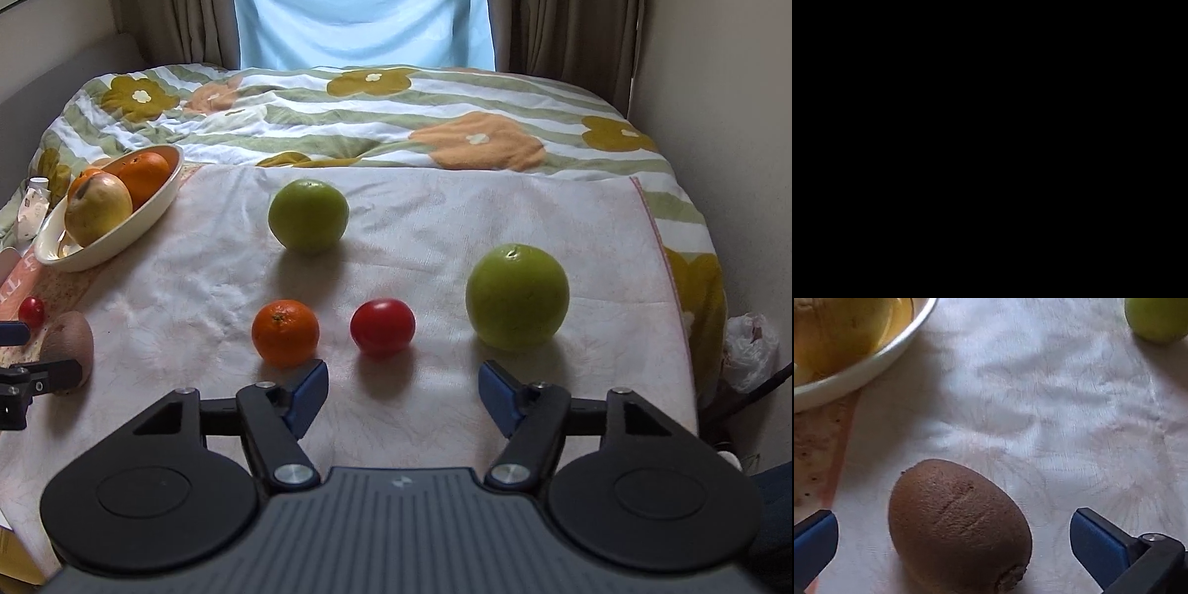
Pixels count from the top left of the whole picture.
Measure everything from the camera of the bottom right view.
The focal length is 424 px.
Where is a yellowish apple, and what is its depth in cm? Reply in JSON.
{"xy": [829, 309], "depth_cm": 19.8}
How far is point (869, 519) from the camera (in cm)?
18.8
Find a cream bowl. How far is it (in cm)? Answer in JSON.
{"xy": [907, 332], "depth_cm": 21.9}
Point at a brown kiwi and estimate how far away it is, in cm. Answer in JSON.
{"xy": [959, 531], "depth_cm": 14.9}
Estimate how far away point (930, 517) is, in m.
0.154
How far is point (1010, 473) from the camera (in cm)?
20.4
